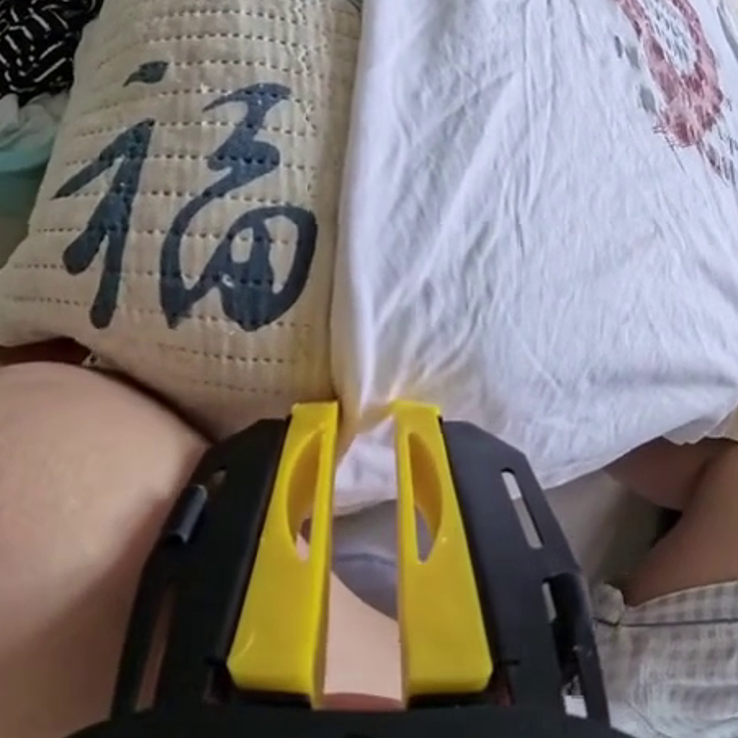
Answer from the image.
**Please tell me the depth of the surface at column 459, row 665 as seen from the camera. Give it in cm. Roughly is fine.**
6 cm.

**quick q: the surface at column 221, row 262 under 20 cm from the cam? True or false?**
True.

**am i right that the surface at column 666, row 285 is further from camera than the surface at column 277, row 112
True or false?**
True.

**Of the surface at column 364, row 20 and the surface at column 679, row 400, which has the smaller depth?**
The surface at column 364, row 20.

